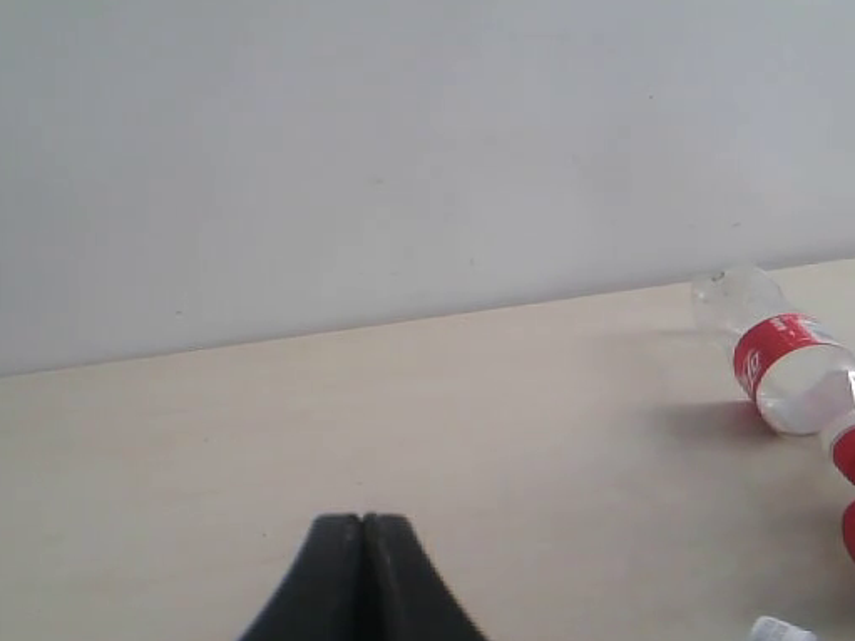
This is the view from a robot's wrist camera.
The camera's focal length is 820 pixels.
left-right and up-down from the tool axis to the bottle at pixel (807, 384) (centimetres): right by 25.5; down by 11.0
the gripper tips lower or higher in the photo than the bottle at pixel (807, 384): lower
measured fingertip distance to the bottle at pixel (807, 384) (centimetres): 43.9
